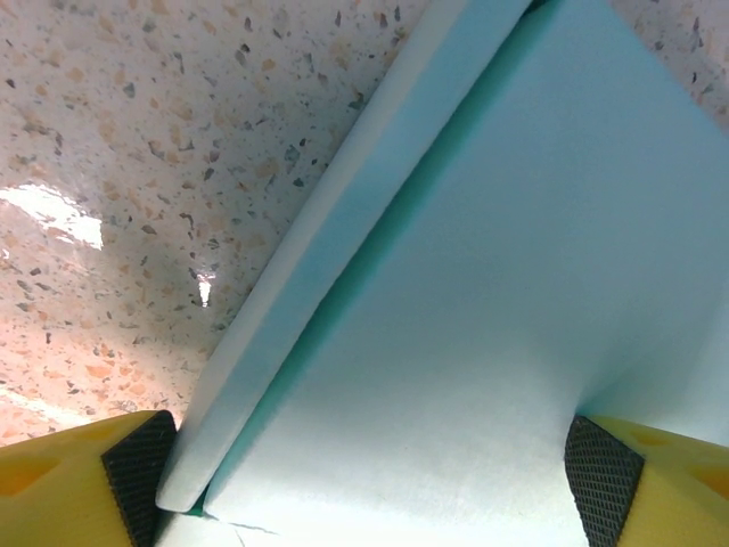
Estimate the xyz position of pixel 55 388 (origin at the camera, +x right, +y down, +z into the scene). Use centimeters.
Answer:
(-7.8, 2.9, 11.0)

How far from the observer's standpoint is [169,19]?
8.1cm

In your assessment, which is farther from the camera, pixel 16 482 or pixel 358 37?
pixel 358 37

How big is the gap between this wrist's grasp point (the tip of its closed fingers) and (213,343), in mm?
47

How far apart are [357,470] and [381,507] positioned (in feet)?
0.044

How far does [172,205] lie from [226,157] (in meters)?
0.016

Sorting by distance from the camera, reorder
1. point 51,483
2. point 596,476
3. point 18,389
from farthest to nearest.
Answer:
point 18,389
point 596,476
point 51,483

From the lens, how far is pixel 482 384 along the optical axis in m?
0.085

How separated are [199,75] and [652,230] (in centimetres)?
9.0

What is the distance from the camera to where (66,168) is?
0.089 m

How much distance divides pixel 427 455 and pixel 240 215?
0.065m

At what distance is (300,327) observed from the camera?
7.0 cm

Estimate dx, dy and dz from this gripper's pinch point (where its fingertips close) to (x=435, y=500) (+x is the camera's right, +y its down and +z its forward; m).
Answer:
(0.014, 0.015, 0.003)

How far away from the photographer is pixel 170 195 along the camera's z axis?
3.73 inches

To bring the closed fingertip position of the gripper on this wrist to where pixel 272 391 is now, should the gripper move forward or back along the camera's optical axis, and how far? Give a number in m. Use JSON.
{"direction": "back", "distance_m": 0.018}

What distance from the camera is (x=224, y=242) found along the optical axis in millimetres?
102

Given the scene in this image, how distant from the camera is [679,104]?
72 millimetres

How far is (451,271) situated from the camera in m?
0.073

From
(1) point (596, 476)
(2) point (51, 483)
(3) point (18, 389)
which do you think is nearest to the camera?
(2) point (51, 483)

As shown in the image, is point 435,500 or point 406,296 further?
point 435,500

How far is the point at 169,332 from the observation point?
0.109 meters

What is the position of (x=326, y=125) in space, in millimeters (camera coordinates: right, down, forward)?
(-8, -31, 94)

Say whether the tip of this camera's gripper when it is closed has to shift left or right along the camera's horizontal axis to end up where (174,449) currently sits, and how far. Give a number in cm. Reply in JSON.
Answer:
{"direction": "left", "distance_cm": 3.9}

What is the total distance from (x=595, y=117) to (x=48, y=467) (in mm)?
101

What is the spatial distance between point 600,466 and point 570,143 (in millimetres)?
58

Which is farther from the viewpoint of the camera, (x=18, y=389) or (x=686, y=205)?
(x=18, y=389)

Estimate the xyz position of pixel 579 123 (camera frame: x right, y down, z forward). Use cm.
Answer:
(3.4, -2.3, 6.9)
